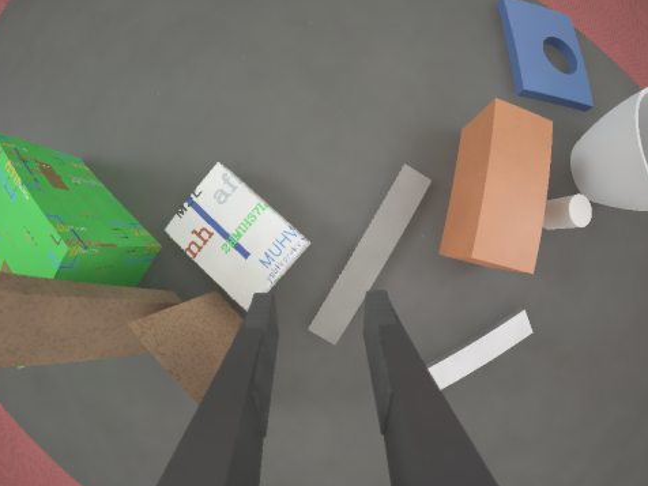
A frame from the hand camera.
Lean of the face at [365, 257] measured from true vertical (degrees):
90
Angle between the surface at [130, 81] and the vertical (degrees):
90
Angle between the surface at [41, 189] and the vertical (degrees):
0
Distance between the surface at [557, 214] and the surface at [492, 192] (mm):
57
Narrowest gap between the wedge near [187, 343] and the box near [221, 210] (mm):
9
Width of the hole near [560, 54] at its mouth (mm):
28
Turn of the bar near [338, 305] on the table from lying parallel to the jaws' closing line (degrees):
58
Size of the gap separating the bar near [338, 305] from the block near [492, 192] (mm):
13
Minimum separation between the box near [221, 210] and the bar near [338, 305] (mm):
20
